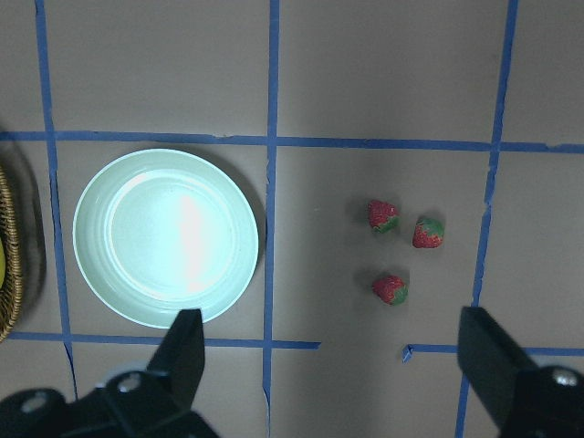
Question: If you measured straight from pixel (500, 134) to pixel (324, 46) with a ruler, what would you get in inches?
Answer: about 8.1 inches

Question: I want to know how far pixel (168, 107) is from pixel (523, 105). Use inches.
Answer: about 14.6 inches

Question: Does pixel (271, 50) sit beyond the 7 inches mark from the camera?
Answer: yes

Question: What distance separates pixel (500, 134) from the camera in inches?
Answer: about 17.7 inches

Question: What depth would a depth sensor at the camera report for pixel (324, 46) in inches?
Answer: about 17.1 inches

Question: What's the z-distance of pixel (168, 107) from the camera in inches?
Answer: about 17.6 inches

